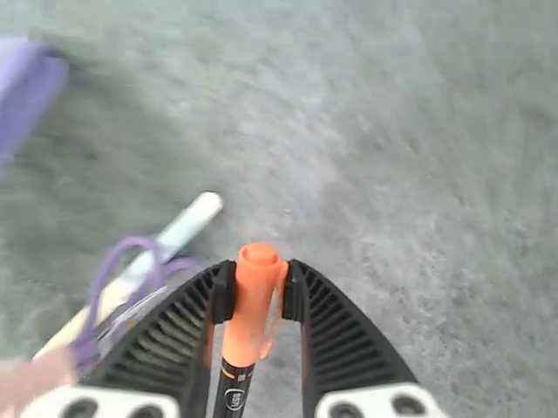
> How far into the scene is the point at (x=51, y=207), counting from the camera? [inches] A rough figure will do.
About 9 inches from the camera.
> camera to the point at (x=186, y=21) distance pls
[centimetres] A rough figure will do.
It's 21 centimetres away.
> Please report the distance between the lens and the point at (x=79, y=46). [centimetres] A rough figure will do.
That's 21 centimetres.
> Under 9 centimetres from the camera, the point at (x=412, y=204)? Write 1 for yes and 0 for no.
0
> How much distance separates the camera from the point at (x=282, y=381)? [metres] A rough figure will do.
Maybe 0.22 metres.
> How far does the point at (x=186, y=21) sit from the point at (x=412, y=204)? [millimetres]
About 153 millimetres, straight-line.
